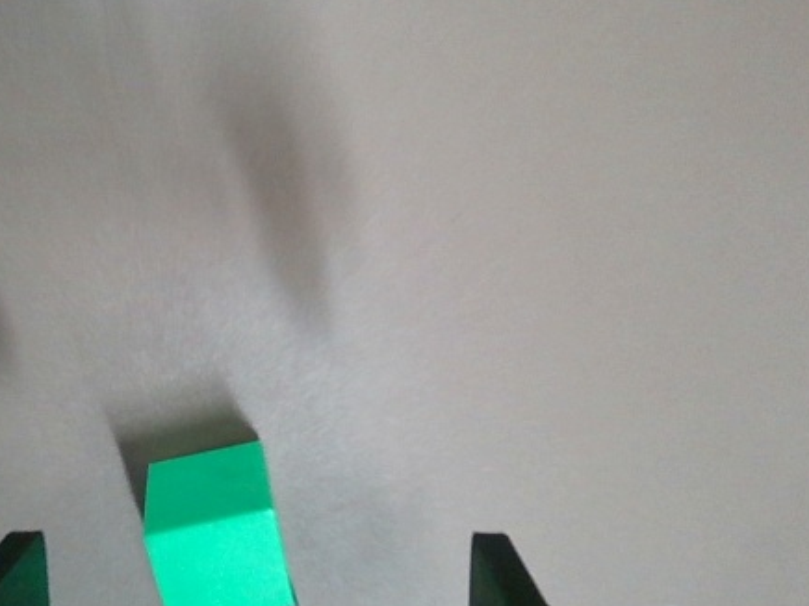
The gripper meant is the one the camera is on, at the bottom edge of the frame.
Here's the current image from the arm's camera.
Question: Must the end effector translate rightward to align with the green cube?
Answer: no

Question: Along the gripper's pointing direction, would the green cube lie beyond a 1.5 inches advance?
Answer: no

